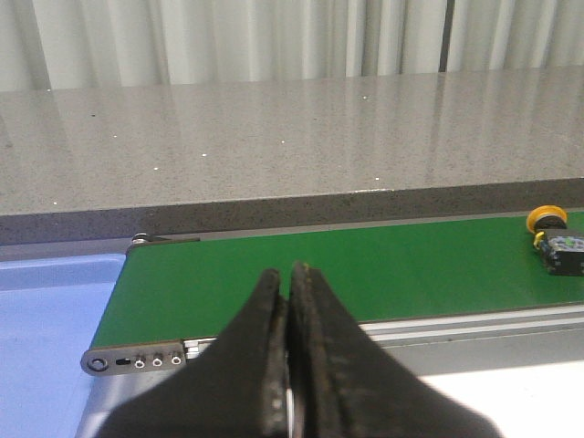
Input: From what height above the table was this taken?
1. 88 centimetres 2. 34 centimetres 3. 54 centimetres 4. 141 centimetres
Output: 2
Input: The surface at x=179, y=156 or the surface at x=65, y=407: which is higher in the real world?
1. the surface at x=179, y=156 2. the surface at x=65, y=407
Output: 1
